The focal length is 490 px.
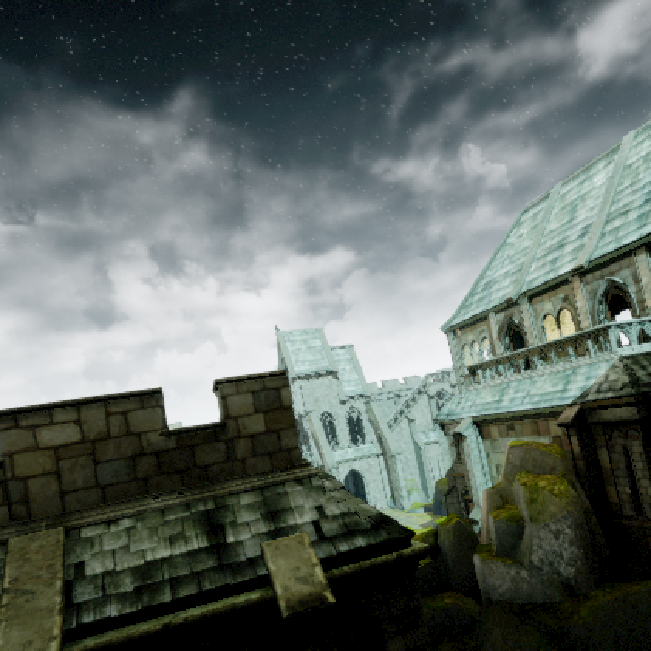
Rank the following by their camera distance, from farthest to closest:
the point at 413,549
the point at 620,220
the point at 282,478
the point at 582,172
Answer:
the point at 582,172 > the point at 620,220 > the point at 282,478 > the point at 413,549

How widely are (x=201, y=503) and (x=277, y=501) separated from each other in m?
1.34

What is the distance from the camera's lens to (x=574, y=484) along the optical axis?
16351mm

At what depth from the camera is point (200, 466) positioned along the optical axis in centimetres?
885

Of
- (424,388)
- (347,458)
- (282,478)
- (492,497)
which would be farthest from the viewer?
(424,388)

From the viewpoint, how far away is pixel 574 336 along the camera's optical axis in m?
19.1

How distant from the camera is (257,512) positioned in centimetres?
843

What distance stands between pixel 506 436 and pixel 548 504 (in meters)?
6.95

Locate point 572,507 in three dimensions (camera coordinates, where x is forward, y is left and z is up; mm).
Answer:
(14638, -7698, -5727)

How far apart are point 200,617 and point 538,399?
16813mm

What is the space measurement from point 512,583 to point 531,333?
12.9 metres

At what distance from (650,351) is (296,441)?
1465 cm

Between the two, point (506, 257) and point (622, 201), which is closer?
point (622, 201)

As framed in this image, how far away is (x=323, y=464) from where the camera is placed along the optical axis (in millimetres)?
48516

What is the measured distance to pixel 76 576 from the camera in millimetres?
7229

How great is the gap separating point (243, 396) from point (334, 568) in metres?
3.55

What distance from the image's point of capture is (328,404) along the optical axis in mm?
53561

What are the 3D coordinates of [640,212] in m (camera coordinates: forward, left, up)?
(19.83, -12.29, 4.22)

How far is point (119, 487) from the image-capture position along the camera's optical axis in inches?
330

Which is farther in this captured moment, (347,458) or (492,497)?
(347,458)

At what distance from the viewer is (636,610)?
13.4 metres

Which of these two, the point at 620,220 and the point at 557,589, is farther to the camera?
the point at 620,220

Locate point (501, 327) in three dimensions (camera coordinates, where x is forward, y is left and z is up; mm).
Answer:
(26607, -9467, -265)
